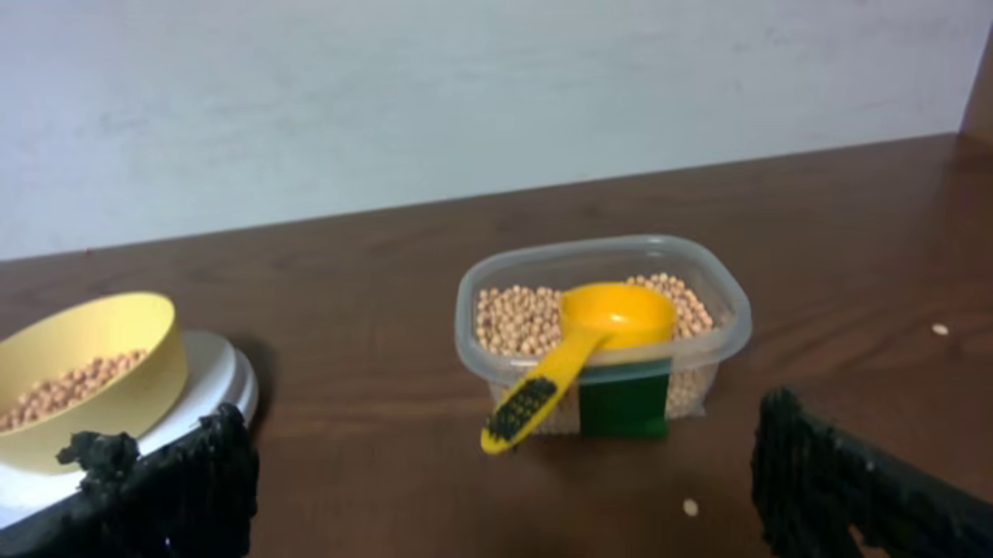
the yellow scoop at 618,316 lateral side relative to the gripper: Right.
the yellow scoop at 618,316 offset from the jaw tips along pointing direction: 18.2 cm.
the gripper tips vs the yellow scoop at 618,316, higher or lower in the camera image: Lower.
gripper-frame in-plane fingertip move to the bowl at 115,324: 25.5 cm left, 9.8 cm down.
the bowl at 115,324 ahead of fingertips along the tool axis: 21.9 cm.
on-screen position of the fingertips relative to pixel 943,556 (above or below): Above.
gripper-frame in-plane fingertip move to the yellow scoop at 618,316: 7.1 cm right, 7.0 cm down.
